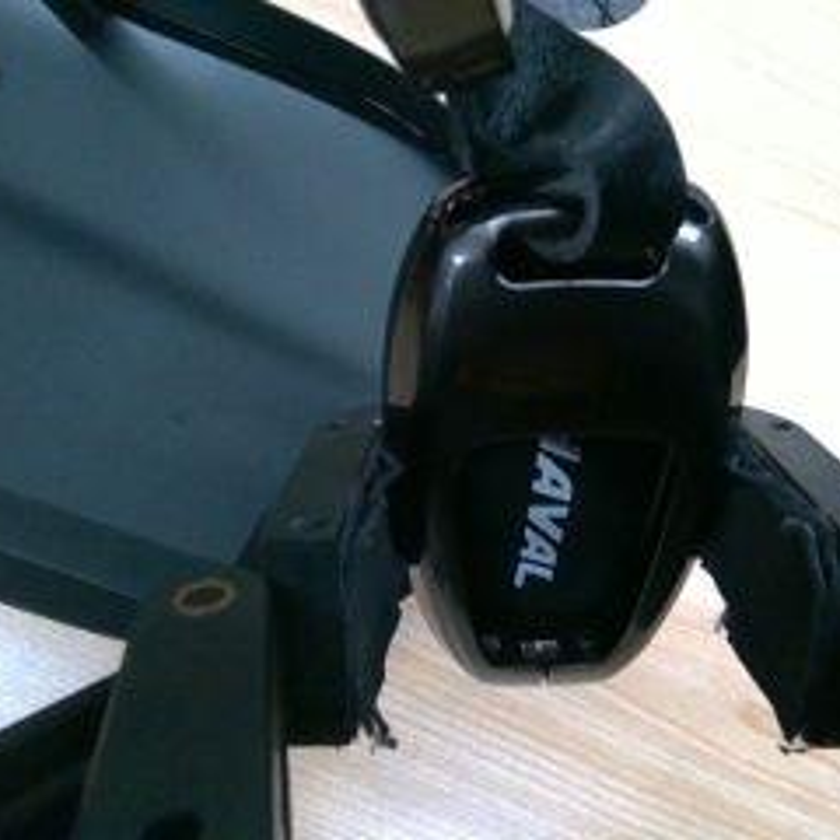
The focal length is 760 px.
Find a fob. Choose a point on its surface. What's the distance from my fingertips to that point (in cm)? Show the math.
Where the fingertips would meet: at (545, 463), depth ≈ 11.2 cm
Fob: at (565, 369), depth ≈ 8.6 cm
Forward = object depth - fingertip depth = 8.6 - 11.2 = -2.6 cm
Right of the fingertips ≈ 0.0 cm
Down from the fingertips ≈ -1.2 cm
Total distance = sqrt(forward^2 + right^2 + down^2) = sqrt((-2.6)^2 + 0.0^2 + (-1.2)^2) = 2.9 cm
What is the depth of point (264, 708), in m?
0.055
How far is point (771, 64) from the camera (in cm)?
22.5
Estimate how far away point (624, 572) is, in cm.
9.7
